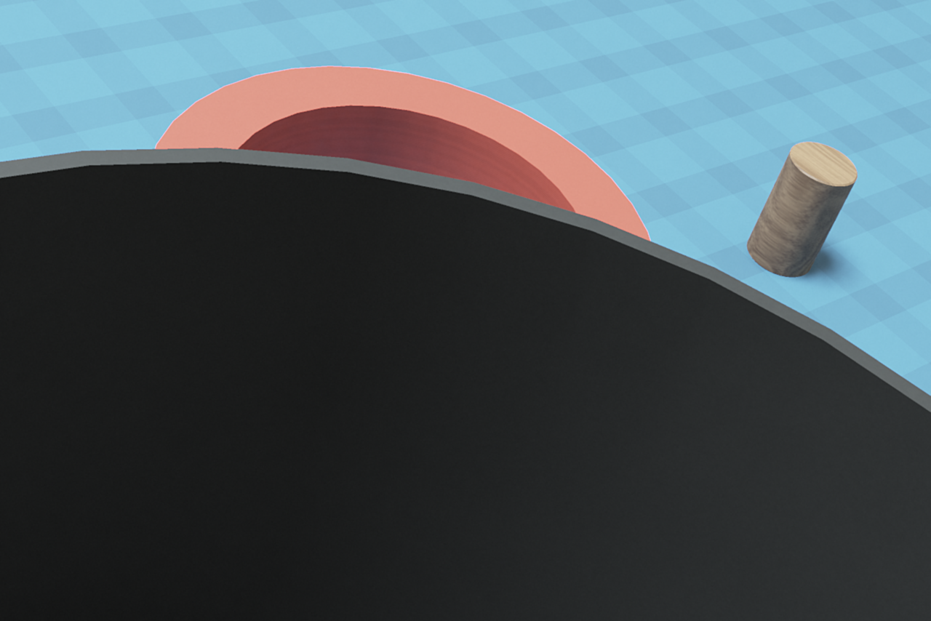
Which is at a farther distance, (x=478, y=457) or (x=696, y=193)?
(x=696, y=193)

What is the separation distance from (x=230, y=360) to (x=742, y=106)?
28.6 centimetres

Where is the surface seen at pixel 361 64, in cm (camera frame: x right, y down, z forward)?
(-3.0, -7.0, 43.8)

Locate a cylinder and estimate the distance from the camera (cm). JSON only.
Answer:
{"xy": [801, 209], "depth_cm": 39.7}

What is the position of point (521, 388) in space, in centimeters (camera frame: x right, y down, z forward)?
(0.8, 1.2, 22.6)

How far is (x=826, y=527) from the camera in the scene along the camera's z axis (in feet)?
0.702

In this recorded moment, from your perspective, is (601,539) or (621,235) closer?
(621,235)

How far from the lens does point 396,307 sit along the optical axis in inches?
8.63

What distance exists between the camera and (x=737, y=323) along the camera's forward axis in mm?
207

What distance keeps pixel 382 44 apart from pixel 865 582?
274 millimetres

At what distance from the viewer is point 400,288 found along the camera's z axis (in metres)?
0.217

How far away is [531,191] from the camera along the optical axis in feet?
1.112

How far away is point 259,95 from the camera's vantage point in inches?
12.97

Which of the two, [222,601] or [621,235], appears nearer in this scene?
[621,235]

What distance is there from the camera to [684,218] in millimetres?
420

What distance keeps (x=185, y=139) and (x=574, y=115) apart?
0.531 feet

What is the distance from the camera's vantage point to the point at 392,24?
458 mm
